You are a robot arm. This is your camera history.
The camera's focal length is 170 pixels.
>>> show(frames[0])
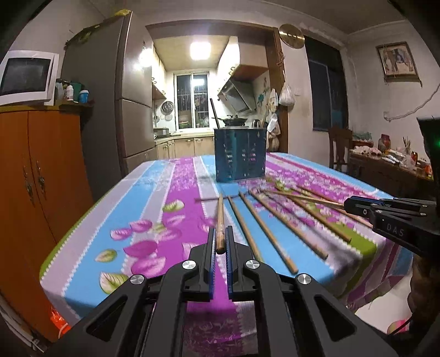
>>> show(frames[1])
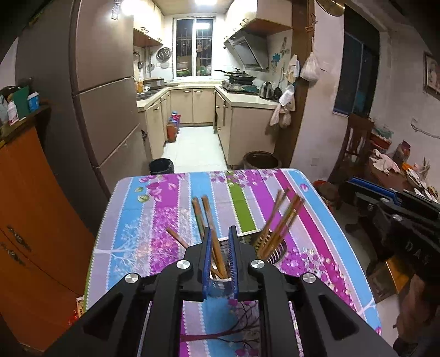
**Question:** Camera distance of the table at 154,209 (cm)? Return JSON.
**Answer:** {"estimate_cm": 50.0}

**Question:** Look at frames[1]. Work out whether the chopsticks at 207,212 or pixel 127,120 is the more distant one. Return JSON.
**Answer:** {"estimate": "pixel 127,120"}

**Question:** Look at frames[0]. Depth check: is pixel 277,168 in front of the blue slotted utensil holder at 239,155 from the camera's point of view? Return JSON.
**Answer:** {"estimate": false}

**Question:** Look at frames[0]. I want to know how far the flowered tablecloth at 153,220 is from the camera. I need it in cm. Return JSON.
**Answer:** {"estimate_cm": 27.4}

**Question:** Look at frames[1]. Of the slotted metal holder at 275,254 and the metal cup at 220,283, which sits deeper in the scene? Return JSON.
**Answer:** {"estimate": "slotted metal holder"}

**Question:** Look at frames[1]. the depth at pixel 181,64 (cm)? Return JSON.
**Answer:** {"estimate_cm": 260.9}

